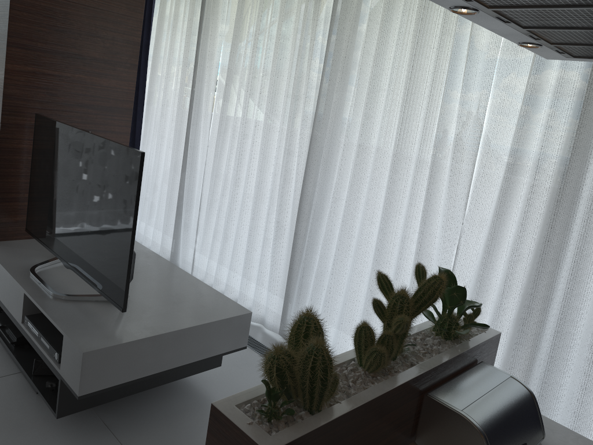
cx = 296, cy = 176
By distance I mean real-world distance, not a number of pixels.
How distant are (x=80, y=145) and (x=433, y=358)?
1932mm

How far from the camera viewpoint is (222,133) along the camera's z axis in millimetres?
3872

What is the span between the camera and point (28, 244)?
121 inches

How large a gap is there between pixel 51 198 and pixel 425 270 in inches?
85.7

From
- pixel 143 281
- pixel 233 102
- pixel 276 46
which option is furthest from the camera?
pixel 233 102

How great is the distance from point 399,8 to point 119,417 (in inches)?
99.9

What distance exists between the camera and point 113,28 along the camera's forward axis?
3.24m

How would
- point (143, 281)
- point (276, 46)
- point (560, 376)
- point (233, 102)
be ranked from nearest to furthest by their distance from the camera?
point (560, 376) → point (143, 281) → point (276, 46) → point (233, 102)

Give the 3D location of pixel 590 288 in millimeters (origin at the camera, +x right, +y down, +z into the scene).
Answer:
(1249, 476, 2173)

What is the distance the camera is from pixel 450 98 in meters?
2.56

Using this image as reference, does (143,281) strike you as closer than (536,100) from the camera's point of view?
No

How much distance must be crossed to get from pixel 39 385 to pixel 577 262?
245cm

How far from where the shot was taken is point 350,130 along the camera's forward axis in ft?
9.93

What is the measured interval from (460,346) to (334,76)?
1.98 meters

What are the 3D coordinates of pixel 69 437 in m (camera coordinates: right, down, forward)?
(-0.99, 1.14, 2.24)

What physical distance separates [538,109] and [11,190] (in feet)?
9.47

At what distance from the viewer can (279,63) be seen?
3.47 meters

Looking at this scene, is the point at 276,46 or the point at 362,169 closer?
the point at 362,169

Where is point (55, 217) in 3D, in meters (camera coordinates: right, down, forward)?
(-1.28, 0.22, 2.72)

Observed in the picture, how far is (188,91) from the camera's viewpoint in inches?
168

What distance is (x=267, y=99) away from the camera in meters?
3.50

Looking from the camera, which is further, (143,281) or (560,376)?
(143,281)

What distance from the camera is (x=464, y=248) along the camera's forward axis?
8.27ft
